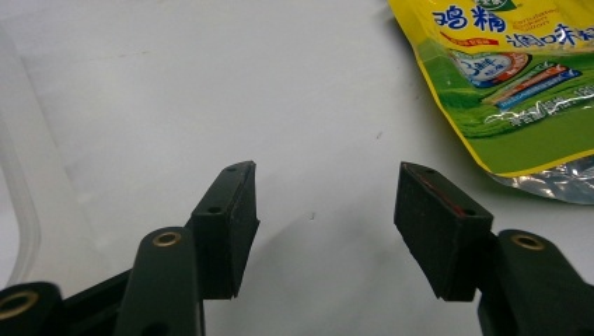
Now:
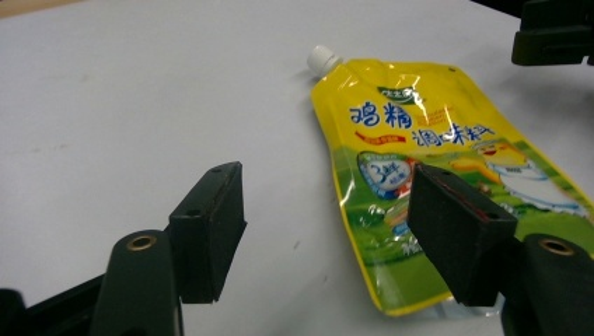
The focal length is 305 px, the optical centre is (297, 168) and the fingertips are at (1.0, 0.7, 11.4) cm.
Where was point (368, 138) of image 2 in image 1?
[454, 40]
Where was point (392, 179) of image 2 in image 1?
[488, 72]
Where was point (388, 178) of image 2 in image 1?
[482, 71]
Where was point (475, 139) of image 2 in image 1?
[590, 38]
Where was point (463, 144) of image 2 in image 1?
[573, 44]
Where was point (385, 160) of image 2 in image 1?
[477, 58]
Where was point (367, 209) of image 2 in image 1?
[463, 93]
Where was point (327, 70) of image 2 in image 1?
out of view
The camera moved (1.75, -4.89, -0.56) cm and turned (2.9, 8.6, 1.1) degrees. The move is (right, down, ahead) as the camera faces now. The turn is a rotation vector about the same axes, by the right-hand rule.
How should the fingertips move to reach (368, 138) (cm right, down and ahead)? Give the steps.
In image 1: (454, 40)
Lens distortion: small
With the camera's turn undone = (454, 40) rotated by (-2.9, -8.6, -1.1) degrees = (395, 63)
Parallax in y = 63 − 138 = -75 px
Pixels from centre = 63 − 168 = -105 px
Depth = (focal length × move down − pixels from centre × move ahead) ÷ parallax = (305 × (-4.89) − (-105) × (-0.56)) ÷ (-75) = (-1491.45 − 58.8) ÷ (-75) = -1550.25 ÷ (-75) = 20.7 cm
Right of the camera = (x − centre x) × depth ÷ focal length = (368 − 297) × 20.7 ÷ 305 = 4.8 cm
Down from the camera = (y − centre y) × depth ÷ focal length = (138 − 168) × 20.7 ÷ 305 = -2.0 cm
Offset = (right, down, depth) − fingertips = (4.8, -2.0, 20.7) − (1.0, 0.7, 11.4) = (3.8, -2.7, 9.3) cm
Would the fingertips close on that exact spot? no
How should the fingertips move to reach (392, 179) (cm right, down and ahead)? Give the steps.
In image 1: (488, 72)
Lens distortion: small
With the camera's turn undone = (488, 72) rotated by (-2.9, -8.6, -1.1) degrees = (426, 92)
Parallax in y = 92 − 179 = -87 px
Pixels from centre = 92 − 168 = -76 px
Depth = (focal length × move down − pixels from centre × move ahead) ÷ parallax = (305 × (-4.89) − (-76) × (-0.56)) ÷ (-87) = (-1491.45 − 42.56) ÷ (-87) = -1534.01 ÷ (-87) = 17.6 cm
Right of the camera = (x − centre x) × depth ÷ focal length = (392 − 297) × 17.6 ÷ 305 = 5.5 cm
Down from the camera = (y − centre y) × depth ÷ focal length = (179 − 168) × 17.6 ÷ 305 = 0.6 cm
Offset = (right, down, depth) − fingertips = (5.5, 0.6, 17.6) − (1.0, 0.7, 11.4) = (4.5, -0.1, 6.2) cm
Would the fingertips close on that exact spot? no
